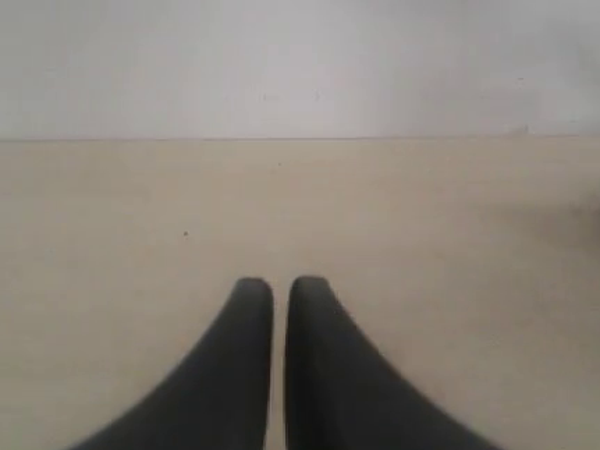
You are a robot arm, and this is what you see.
**Give me the range from the camera to point (46,144). Measure in millimeters.**
Around 695 mm

**I'd like the distance from the camera to point (362,22). Measure in millimeters.**
Around 647 mm

**Calculate the distance from point (492,180) to point (46,144). Measure in millimeters.**
Around 451 mm

